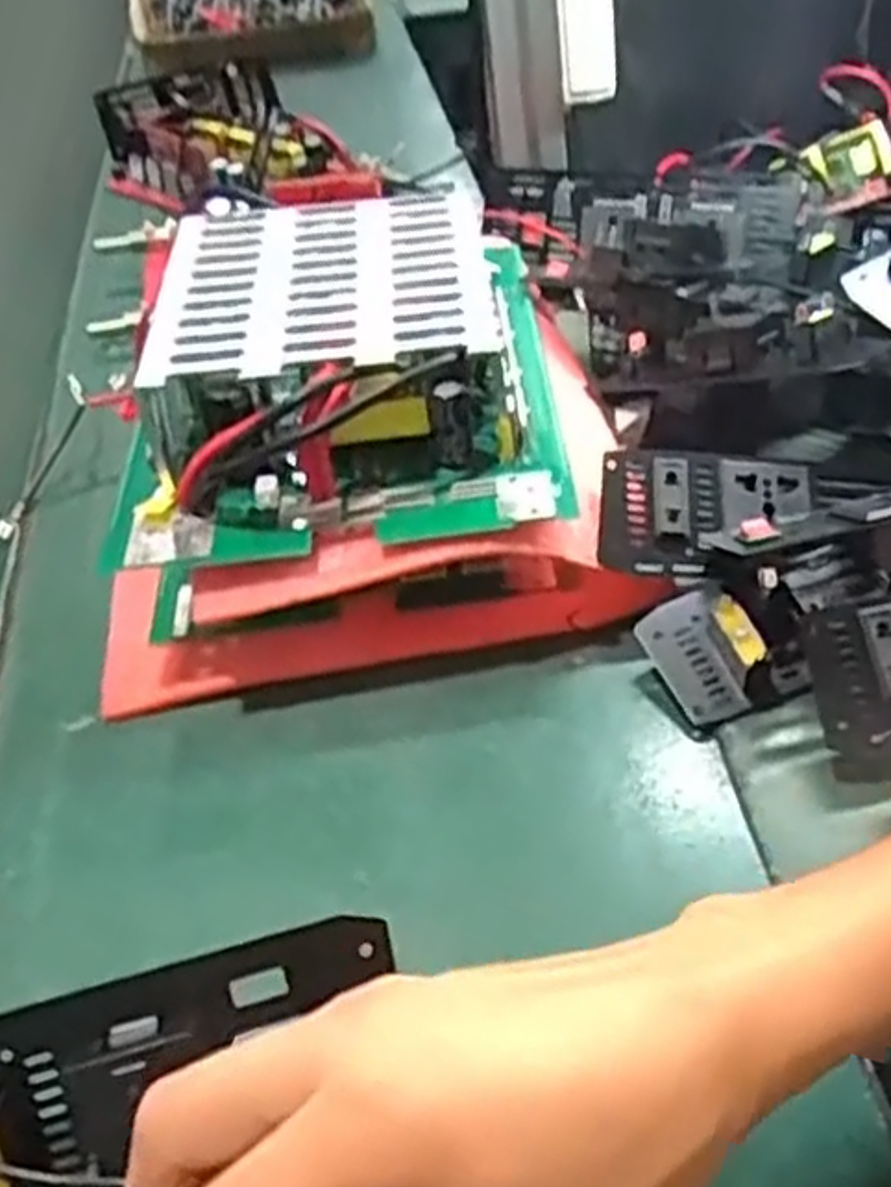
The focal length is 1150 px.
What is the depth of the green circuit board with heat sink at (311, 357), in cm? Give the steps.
Opposite edges: (117, 503), (577, 503)
Real size ≈ 20.3 cm
Apparent size = 577 - 117 = 460 px
Distance from the camera = focal length · real size / apparent size = 1150 · 20.3 / 460 = 50.8 cm
